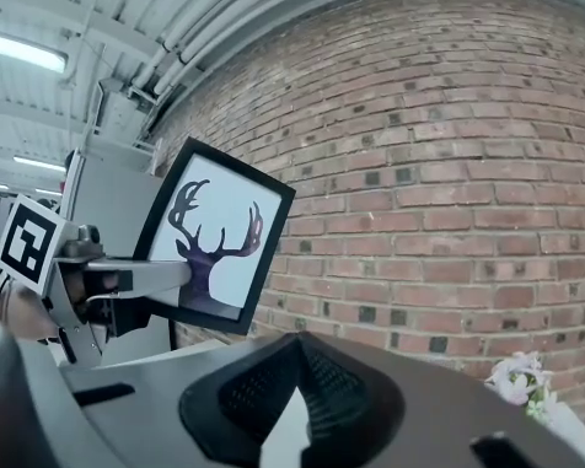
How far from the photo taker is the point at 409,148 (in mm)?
405

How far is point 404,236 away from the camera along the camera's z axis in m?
0.395

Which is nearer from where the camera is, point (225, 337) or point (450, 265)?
point (450, 265)

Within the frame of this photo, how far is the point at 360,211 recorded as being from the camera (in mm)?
460

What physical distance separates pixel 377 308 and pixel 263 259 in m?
0.341

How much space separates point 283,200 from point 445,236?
0.375 m

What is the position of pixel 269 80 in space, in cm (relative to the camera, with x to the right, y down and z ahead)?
(-11.1, -72.9, 73.9)

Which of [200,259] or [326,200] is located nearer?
[200,259]

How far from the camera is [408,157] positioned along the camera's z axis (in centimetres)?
40.5

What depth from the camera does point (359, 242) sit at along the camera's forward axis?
1.485 ft

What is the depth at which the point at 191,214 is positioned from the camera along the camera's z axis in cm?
18.6

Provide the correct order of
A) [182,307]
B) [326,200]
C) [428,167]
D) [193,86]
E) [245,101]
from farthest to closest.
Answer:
[193,86] > [245,101] > [326,200] > [428,167] > [182,307]

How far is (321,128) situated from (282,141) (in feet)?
0.507

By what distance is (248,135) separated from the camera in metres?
0.746

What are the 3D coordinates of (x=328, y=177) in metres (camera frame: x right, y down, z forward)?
(0.104, -0.165, 0.521)

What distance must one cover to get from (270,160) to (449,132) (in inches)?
22.08

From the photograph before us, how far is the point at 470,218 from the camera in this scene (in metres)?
0.315
